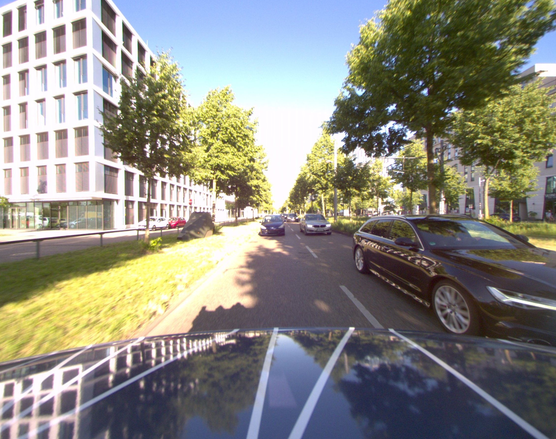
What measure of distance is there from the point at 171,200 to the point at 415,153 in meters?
36.4

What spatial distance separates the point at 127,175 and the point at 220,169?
17.3 m

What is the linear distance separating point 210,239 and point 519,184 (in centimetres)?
3629

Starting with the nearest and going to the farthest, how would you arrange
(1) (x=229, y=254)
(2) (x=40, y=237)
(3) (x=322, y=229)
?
1. (1) (x=229, y=254)
2. (3) (x=322, y=229)
3. (2) (x=40, y=237)

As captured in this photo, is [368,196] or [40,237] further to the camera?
[368,196]

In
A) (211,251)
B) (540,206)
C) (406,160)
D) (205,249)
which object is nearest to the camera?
(211,251)

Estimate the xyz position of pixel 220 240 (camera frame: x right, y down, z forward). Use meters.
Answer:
(-3.45, 1.25, 13.57)

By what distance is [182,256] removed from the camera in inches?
324

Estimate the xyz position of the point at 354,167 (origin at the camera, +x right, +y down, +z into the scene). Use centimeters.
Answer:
(604, -412, 1763)

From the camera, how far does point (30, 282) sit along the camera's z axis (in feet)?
17.1

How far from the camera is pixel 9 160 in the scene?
2428 cm

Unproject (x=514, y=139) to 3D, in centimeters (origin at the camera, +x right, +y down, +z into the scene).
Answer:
(1708, -579, 1618)

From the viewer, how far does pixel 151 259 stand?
761cm

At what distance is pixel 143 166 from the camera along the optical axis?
27.6 ft

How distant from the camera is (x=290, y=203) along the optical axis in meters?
76.3

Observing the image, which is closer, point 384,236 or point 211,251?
point 384,236

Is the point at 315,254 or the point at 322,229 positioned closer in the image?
the point at 315,254

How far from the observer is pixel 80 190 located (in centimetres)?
2160

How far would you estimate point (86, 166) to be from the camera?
838 inches

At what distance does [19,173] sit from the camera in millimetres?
23743

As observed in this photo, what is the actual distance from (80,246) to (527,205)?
2308 inches

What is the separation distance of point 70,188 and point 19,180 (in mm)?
7882

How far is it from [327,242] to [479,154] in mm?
16975
